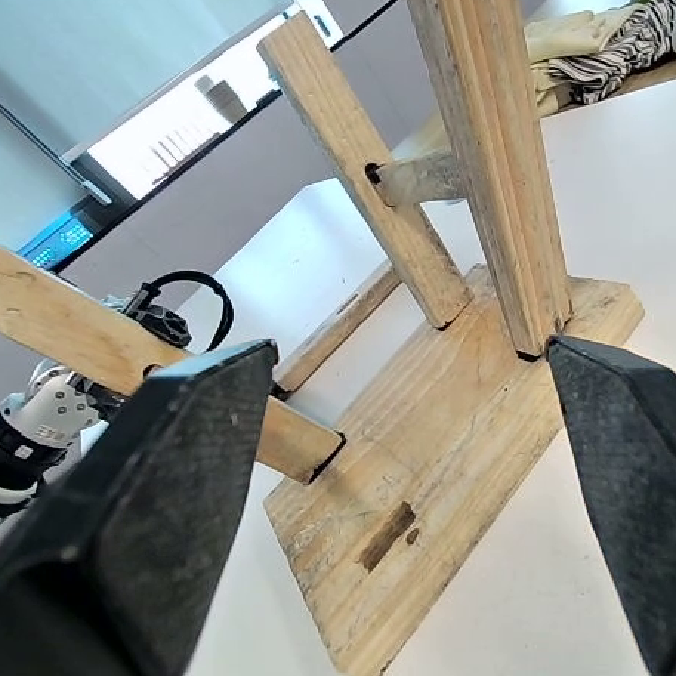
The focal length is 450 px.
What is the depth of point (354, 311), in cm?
43.3
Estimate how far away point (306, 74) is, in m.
0.24
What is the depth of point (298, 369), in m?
0.41
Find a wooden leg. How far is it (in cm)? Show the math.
Pixel: (301, 62)
Endpoints: (279, 28), (455, 314)
Size in the image = sqrt((455 - 279)^2 + (314 - 28)^2) = 336 px
Physical size ≈ 18.9 cm
Depth = focal length * physical size / size in the image = 450 * 18.9 / 336 = 25.3 cm
